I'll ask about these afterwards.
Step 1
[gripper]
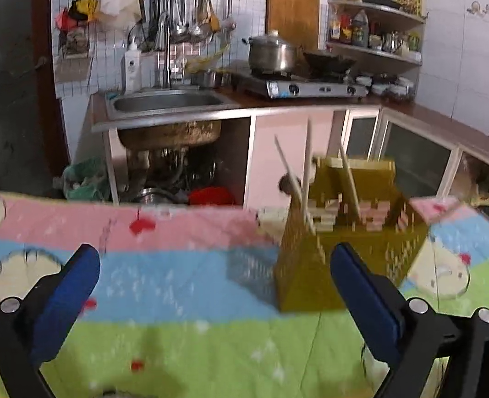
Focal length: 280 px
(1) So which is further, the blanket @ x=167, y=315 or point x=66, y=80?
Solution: Point x=66, y=80
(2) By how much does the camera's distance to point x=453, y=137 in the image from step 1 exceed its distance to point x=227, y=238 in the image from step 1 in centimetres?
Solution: 73.6 cm
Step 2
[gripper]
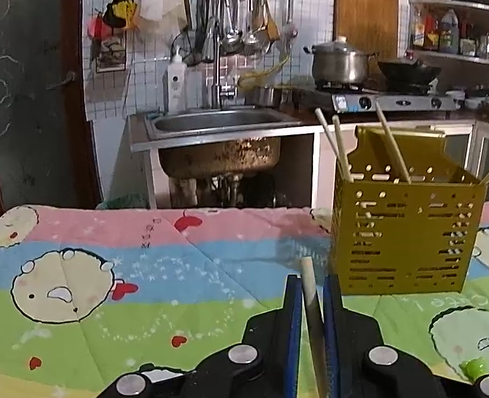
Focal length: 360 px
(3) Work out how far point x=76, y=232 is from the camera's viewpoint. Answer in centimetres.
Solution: 49.2 cm
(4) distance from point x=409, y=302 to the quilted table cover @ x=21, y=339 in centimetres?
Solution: 40.5 cm
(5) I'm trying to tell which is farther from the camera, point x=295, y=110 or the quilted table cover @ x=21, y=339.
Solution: Point x=295, y=110
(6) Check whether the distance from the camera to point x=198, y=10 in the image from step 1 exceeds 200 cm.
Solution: No
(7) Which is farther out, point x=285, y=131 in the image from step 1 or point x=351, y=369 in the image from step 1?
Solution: Point x=285, y=131 in the image from step 1
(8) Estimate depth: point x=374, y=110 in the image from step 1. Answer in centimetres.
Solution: 149.1 cm
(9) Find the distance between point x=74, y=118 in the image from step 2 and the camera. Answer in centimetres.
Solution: 146.5 cm
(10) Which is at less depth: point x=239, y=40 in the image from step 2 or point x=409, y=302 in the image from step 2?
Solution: Point x=409, y=302 in the image from step 2
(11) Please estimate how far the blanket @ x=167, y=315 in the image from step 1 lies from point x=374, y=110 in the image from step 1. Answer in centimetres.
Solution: 160.6 cm
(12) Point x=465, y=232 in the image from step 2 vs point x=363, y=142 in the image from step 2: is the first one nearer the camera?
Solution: Yes
